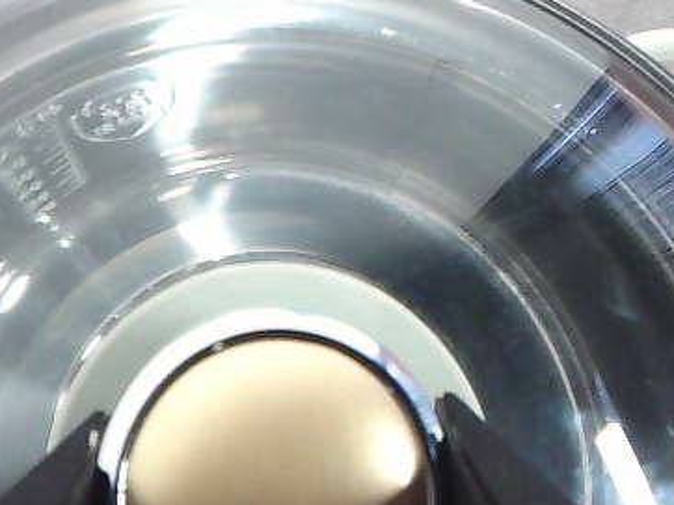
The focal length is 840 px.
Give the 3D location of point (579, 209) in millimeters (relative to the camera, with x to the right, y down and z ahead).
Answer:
(55, -10, 196)

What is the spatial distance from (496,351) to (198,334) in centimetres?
9.1

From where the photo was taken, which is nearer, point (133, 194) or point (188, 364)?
point (188, 364)

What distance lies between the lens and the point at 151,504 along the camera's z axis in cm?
11.1

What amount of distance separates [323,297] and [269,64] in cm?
6.7

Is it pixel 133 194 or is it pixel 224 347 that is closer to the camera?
pixel 224 347

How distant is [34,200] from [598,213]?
128 millimetres

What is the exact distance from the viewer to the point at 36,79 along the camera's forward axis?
0.181m

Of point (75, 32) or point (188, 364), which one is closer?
point (188, 364)

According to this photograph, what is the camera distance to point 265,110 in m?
0.194

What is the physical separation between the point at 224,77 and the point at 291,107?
0.017 meters

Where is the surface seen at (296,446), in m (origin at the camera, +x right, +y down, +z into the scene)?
(-0.005, 0.026, 0.116)

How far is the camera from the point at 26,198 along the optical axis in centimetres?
18.8

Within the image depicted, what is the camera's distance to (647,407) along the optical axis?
0.190m

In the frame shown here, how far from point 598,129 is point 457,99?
0.032 metres

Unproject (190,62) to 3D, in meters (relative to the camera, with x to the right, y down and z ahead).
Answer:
(-0.033, -0.043, 0.188)

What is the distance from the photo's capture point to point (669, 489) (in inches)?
7.35

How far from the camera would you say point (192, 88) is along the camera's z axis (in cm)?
19.1

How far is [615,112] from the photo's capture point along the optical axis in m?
0.193

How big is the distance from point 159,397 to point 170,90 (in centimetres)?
9.4

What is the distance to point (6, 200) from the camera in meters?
0.186
